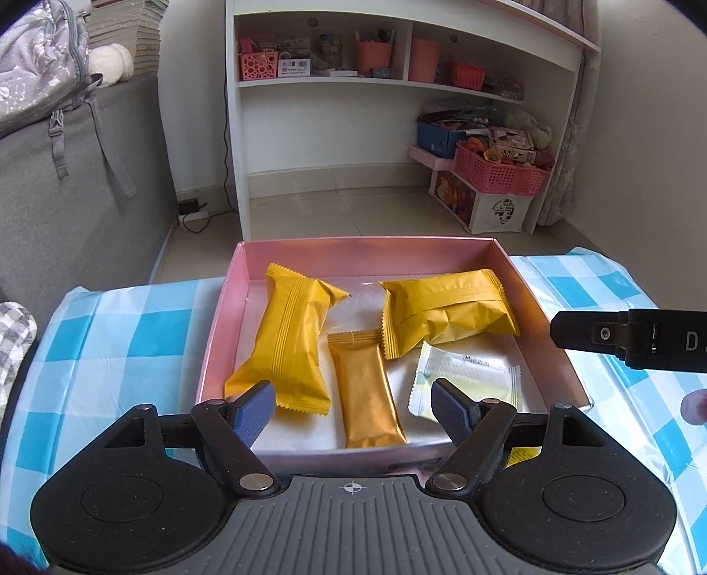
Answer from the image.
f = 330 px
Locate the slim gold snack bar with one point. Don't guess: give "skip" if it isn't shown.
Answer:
(369,394)
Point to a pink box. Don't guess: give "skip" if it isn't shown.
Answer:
(367,246)
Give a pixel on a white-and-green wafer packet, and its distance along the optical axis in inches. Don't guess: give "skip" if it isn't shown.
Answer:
(469,381), 8.8 in
